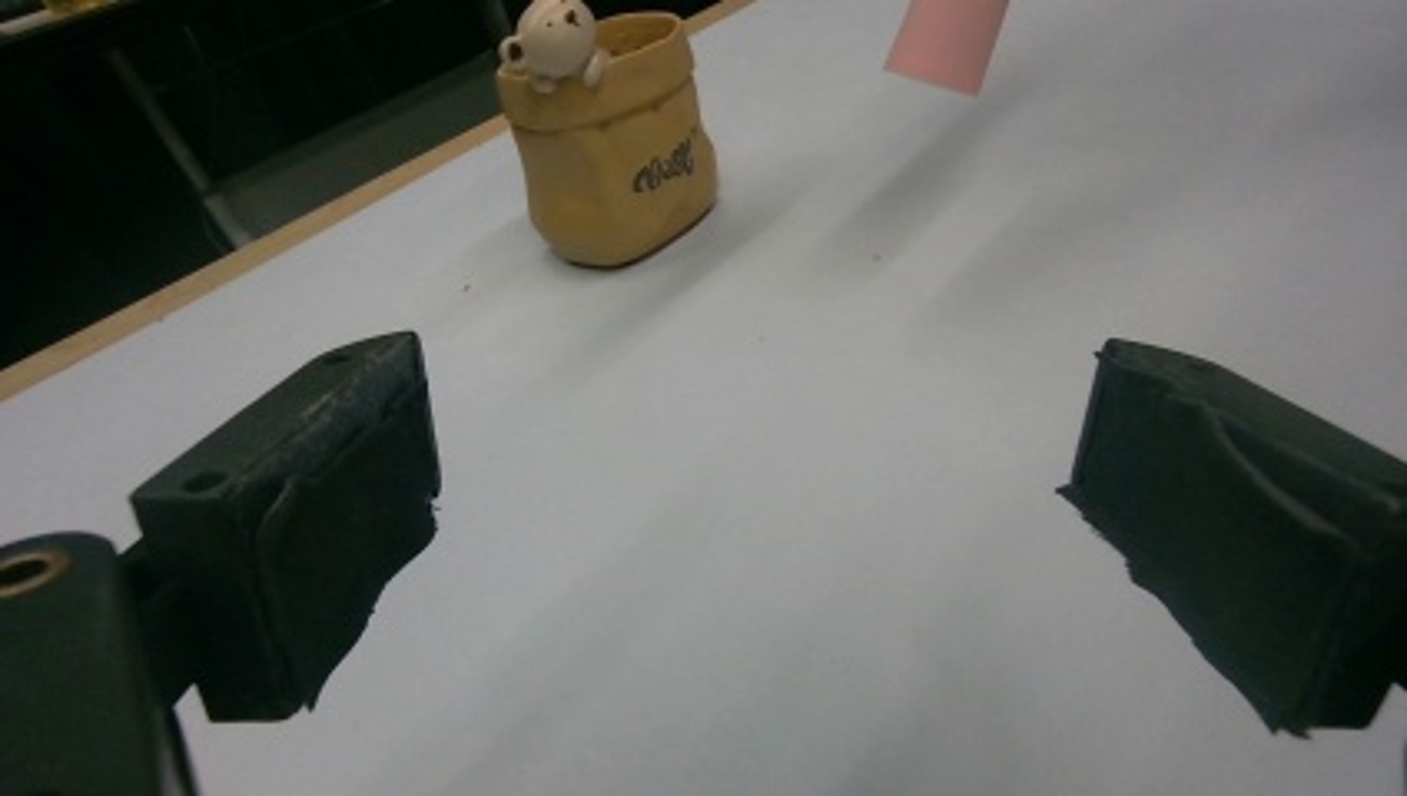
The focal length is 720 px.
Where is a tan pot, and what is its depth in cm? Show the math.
Position in the image: (612, 140)
Edge pixels: (521, 164), (698, 120)
Apparent size = sqrt((698 - 521)**2 + (164 - 120)**2) = 182 px
True size ~ 7.4 cm
Depth = focal length * true size / apparent size = 720 * 7.4 / 182 = 29.3 cm
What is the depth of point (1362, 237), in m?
0.22
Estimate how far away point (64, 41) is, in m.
0.80
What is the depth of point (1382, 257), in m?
0.21
